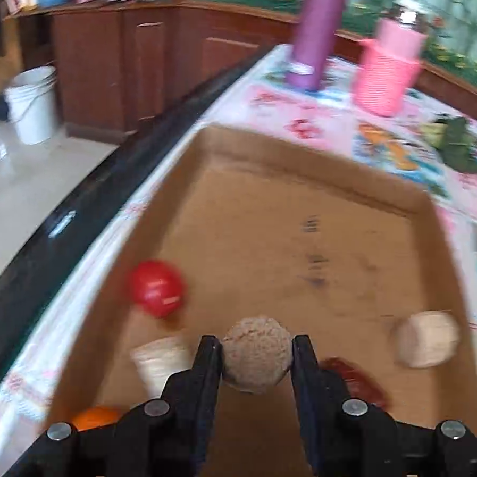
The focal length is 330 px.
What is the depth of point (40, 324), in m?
0.162
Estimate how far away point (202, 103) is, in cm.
34.4
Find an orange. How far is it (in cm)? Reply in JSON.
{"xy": [95, 417], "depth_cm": 11.8}
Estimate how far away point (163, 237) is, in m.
0.215
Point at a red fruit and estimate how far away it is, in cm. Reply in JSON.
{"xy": [157, 288], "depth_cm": 16.4}
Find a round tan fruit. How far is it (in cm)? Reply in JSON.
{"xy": [258, 353], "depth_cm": 11.3}
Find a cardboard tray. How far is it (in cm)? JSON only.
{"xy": [300, 231], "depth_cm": 24.2}
